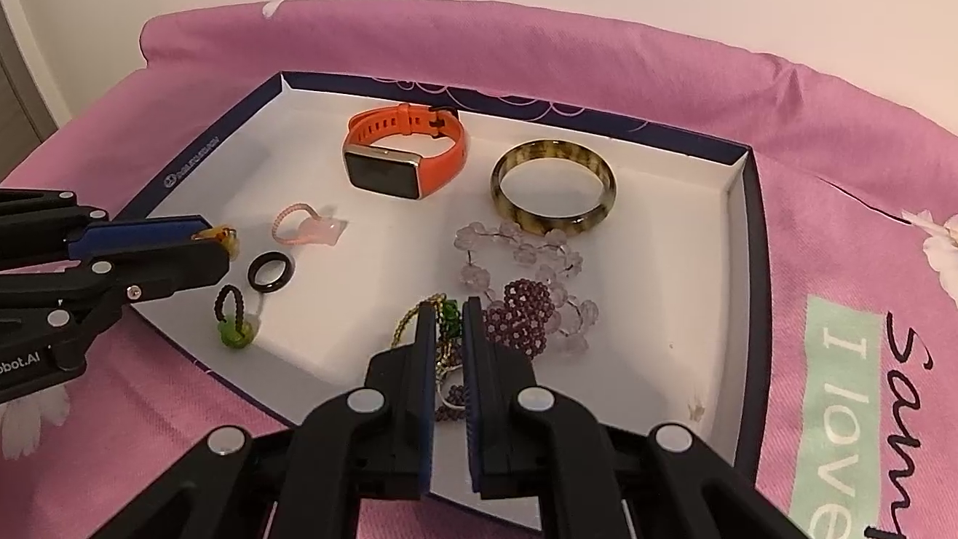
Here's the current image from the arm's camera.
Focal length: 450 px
> Reading the photo as a north-up map, which of the green charm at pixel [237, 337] or the watch would you reach first when walking in from its southern edge?
the green charm
> Is it true that the green charm is anywhere but the left half of the image?
no
